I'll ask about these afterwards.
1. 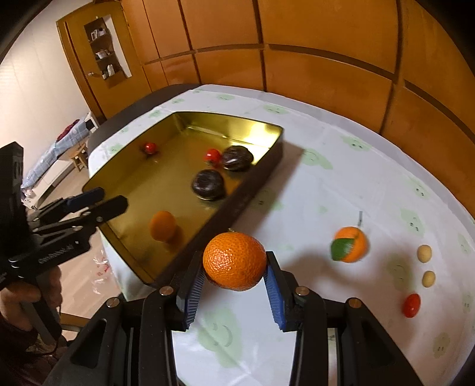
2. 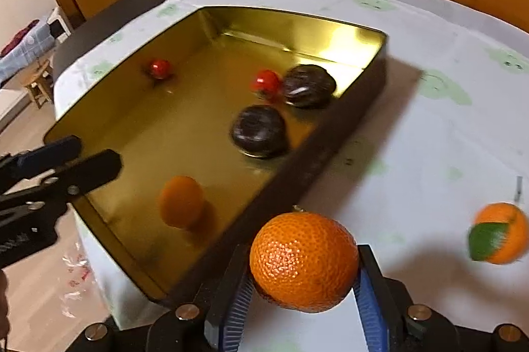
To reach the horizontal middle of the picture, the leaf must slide left.
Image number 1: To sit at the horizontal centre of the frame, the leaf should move left.
